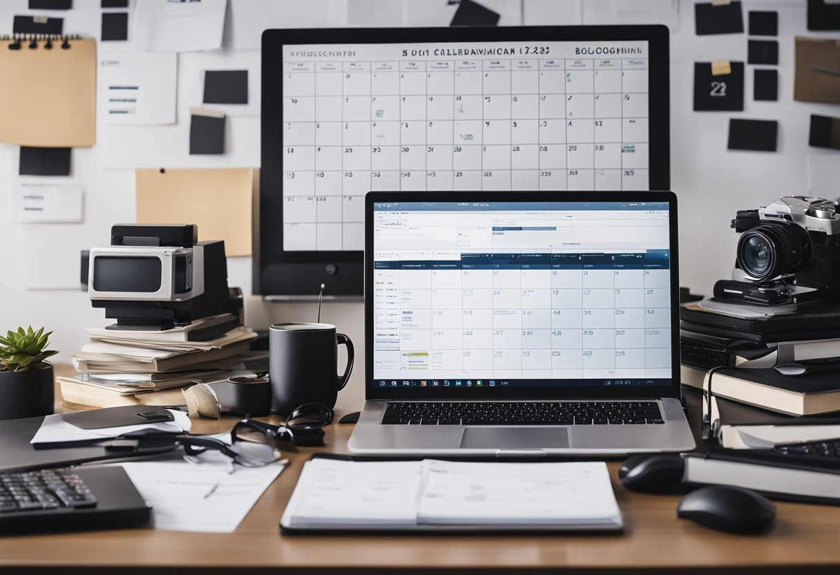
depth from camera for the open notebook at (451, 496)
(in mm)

About 884 millimetres.

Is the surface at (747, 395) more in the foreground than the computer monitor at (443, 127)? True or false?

True.

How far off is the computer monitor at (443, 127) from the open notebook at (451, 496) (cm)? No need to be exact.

About 62 centimetres.

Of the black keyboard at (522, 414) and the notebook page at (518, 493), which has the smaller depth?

The notebook page.

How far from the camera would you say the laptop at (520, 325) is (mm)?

About 1119 millimetres.

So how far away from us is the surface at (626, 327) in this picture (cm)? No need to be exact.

About 111 centimetres.

